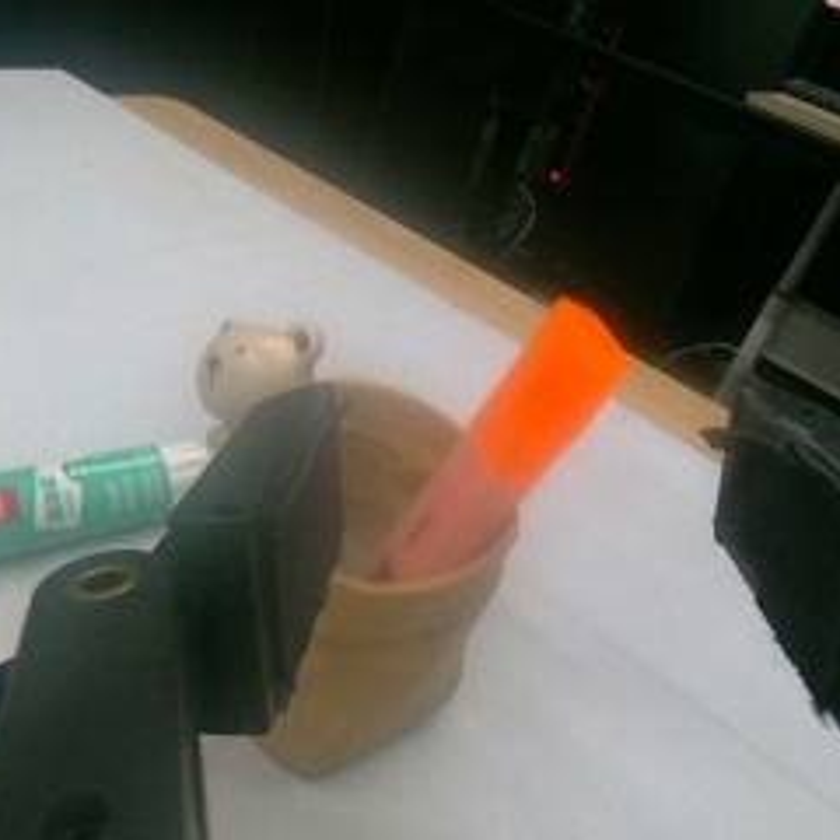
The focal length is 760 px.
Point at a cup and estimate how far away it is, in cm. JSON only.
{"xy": [383, 663], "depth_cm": 17.2}
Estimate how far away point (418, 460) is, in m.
0.217
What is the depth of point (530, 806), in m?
0.208
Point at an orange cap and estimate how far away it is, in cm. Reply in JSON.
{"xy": [561, 376], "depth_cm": 16.5}
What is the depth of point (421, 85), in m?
1.421
